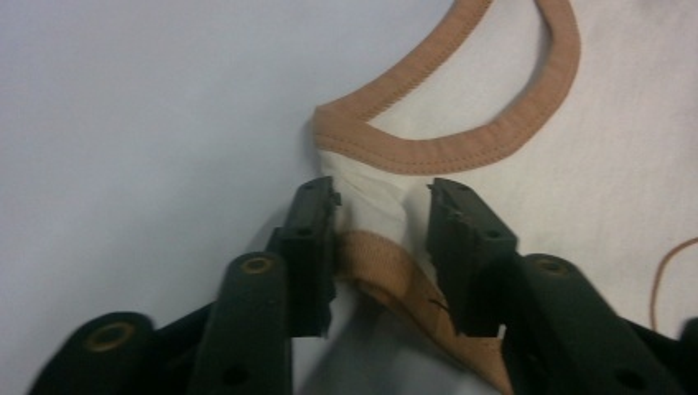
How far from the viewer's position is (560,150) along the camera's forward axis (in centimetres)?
11.7

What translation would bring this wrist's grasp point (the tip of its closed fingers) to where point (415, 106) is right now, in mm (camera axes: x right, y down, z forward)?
(13, -39, 9)

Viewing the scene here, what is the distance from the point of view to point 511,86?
125 mm

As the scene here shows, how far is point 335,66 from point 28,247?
4.44 inches

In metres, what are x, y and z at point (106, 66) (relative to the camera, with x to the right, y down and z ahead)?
(-0.088, -0.048, 0.129)

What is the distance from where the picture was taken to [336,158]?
0.330 feet

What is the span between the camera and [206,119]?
12.1 cm

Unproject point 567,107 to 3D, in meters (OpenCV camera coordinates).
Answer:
(0.075, -0.031, 0.122)

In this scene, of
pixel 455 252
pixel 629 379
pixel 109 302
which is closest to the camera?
pixel 629 379

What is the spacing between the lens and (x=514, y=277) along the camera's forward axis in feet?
0.220

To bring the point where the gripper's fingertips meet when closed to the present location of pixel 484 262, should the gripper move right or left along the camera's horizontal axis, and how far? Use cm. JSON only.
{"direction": "right", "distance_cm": 1.7}

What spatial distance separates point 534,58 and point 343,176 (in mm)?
88

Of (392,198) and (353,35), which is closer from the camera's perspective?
(392,198)

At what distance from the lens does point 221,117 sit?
121 millimetres

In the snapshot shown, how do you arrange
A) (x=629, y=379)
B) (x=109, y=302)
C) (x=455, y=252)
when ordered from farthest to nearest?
(x=109, y=302), (x=455, y=252), (x=629, y=379)

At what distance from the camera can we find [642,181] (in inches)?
4.46

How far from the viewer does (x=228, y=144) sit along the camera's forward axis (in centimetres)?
11.8

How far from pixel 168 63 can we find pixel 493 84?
0.117m

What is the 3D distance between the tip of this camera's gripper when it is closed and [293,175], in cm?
3.1

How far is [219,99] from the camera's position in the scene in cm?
12.4

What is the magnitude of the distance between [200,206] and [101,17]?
0.091 metres

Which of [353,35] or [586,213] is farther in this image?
[353,35]

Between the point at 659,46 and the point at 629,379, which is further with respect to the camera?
the point at 659,46

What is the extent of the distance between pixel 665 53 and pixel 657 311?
9.4 cm

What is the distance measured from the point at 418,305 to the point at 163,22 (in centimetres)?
13.7

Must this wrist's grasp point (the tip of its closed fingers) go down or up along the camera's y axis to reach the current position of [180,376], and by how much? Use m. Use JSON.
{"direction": "down", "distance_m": 0.023}

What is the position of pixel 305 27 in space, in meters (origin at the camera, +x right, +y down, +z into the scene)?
(-0.017, -0.065, 0.134)
